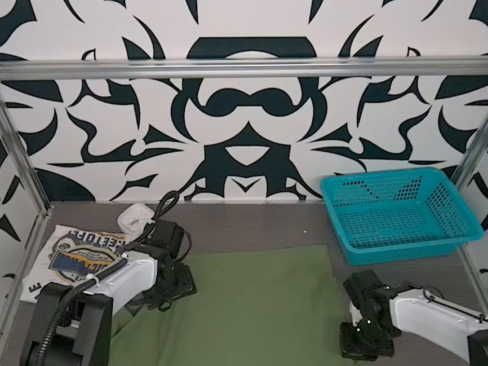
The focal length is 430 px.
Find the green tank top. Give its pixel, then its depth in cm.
(261, 352), 94.5 cm
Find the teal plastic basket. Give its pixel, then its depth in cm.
(411, 213), 121.7 cm
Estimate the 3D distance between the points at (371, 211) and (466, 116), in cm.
32.9
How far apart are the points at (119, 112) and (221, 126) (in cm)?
25.6
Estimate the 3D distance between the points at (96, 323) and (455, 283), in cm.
91.7
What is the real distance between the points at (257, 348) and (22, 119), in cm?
80.0
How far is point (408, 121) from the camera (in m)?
1.08
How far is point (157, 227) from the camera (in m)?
0.82
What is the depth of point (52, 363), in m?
0.52
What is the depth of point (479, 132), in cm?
108.9
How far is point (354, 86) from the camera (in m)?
1.01
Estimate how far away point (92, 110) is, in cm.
105.4
